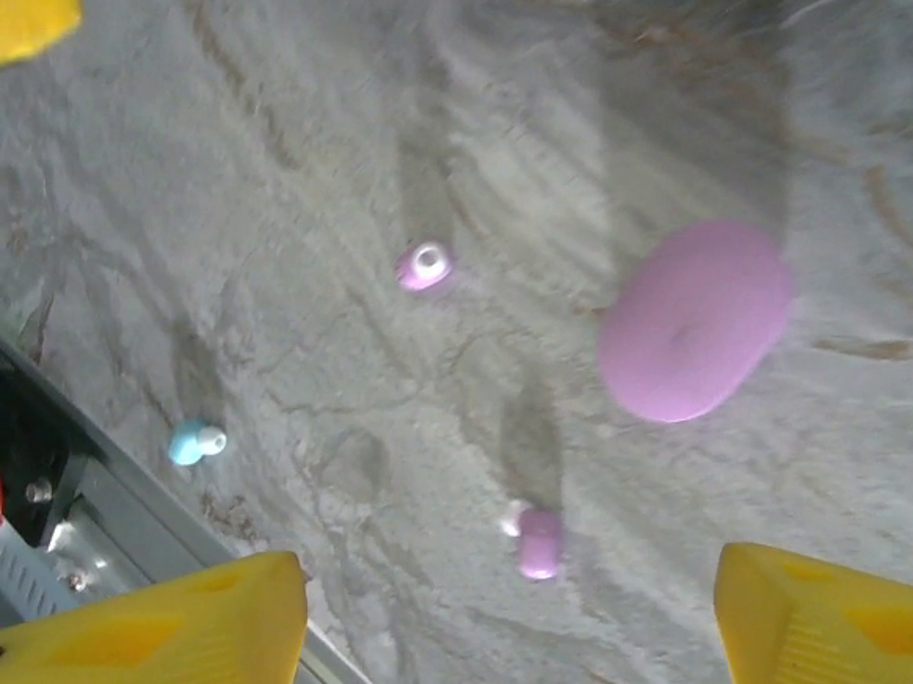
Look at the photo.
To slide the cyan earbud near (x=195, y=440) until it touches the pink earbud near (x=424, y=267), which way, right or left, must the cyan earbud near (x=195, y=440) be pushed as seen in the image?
right
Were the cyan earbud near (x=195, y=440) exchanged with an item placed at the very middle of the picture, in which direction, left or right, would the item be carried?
left
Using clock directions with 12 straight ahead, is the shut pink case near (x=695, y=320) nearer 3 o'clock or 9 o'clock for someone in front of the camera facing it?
9 o'clock
